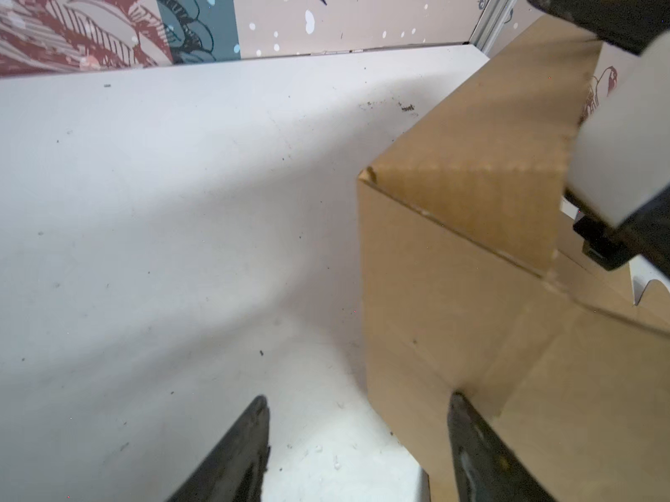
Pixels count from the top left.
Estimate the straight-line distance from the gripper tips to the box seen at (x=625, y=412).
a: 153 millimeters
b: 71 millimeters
b
